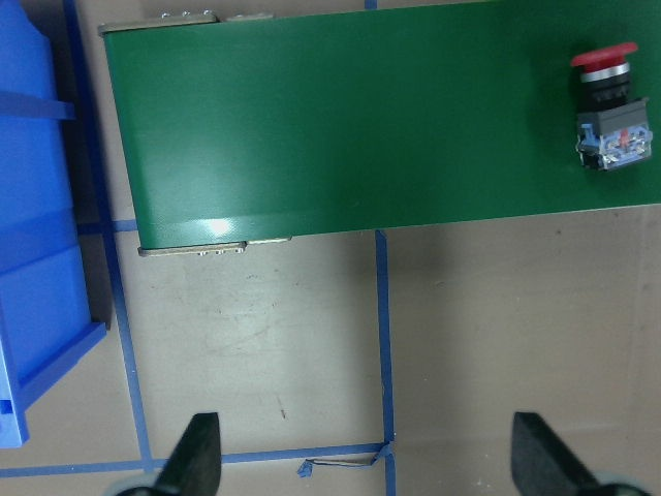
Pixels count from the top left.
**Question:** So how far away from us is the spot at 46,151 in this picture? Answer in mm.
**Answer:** 368 mm

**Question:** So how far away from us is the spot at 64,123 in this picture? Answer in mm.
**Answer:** 398 mm

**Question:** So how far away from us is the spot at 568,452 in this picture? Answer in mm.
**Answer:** 120 mm

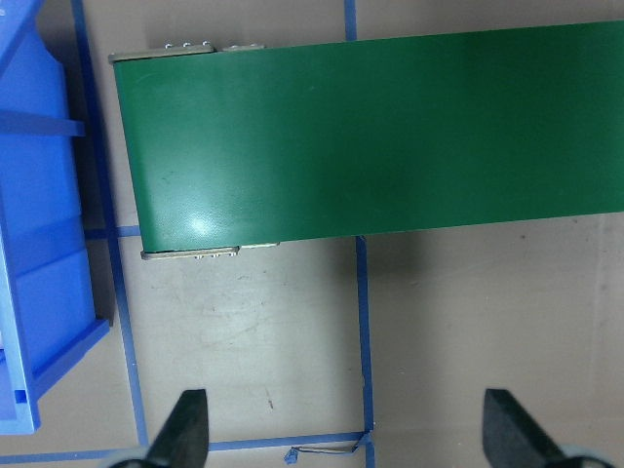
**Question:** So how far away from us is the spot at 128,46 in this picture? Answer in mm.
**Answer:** 403 mm

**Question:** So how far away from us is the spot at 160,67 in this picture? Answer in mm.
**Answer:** 341 mm

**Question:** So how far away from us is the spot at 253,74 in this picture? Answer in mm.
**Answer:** 344 mm

